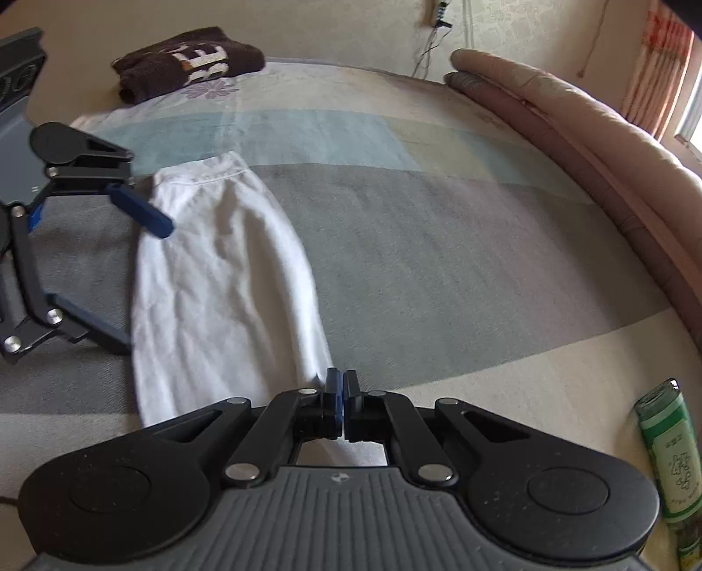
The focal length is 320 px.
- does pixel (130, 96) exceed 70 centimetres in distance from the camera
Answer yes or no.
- no
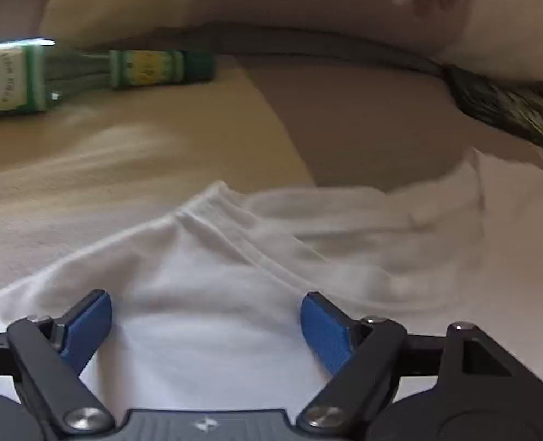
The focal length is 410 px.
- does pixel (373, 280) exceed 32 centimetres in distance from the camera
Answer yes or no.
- no
